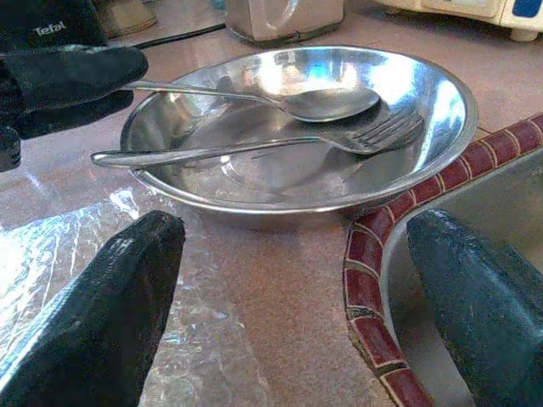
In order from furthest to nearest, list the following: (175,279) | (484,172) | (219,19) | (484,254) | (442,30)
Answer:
(219,19) → (442,30) → (484,172) → (175,279) → (484,254)

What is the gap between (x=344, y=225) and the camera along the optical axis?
15.5 cm

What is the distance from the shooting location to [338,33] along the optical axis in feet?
1.186

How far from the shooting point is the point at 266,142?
206mm

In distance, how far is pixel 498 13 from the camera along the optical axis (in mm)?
264

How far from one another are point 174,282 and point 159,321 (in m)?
0.013

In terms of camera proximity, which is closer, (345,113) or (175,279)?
(175,279)

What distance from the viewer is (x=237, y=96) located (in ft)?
0.775

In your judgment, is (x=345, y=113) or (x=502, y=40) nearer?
(x=345, y=113)

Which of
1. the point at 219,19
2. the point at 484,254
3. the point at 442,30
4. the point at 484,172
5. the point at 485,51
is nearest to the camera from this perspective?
the point at 484,254

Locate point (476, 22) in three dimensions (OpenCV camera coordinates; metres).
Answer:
(0.203, -0.174, 0.331)

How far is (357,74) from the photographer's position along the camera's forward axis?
23.0cm

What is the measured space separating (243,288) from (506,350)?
9.2cm

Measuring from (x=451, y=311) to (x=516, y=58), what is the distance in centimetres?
27.7

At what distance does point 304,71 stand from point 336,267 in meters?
0.158

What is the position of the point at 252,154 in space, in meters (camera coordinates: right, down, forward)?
(-0.011, -0.028, 0.210)

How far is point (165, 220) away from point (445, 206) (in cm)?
15.0

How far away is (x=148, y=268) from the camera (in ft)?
0.243

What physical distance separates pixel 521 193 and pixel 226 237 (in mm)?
182

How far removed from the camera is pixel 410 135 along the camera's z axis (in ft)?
0.637

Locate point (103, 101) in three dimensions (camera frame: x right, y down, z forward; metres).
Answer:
(-0.094, -0.055, 0.190)

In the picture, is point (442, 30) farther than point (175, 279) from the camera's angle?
Yes

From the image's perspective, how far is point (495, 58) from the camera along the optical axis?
27.2 cm
